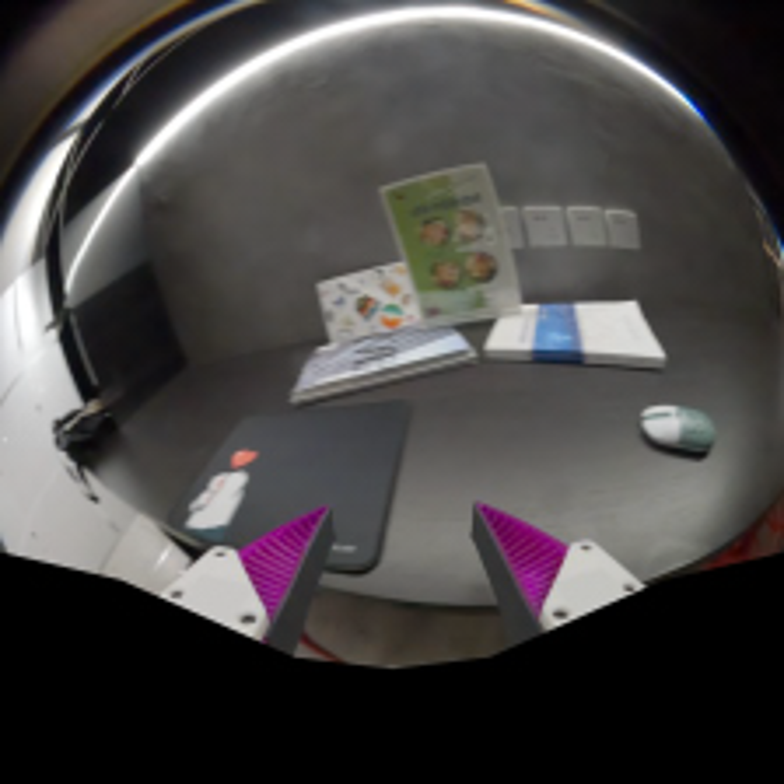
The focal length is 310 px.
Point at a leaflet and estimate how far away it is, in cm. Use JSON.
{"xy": [446, 239], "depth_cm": 52.4}
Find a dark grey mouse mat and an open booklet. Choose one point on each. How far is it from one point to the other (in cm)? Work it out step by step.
Dark grey mouse mat: pixel (323, 467), depth ~ 33.1 cm
Open booklet: pixel (379, 358), depth ~ 53.5 cm
Gap in the image plane ~ 15.2 cm
Depth gap = 53.5 - 33.1 = 20.4 cm
Total distance = sqrt(gap in the image plane**2 + depth gap**2) = sqrt(15.2**2 + 20.4**2) = 25.4 cm
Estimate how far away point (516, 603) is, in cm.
7.5
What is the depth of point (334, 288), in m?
0.661
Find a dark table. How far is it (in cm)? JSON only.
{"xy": [526, 439], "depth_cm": 29.6}
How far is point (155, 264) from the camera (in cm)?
77.9
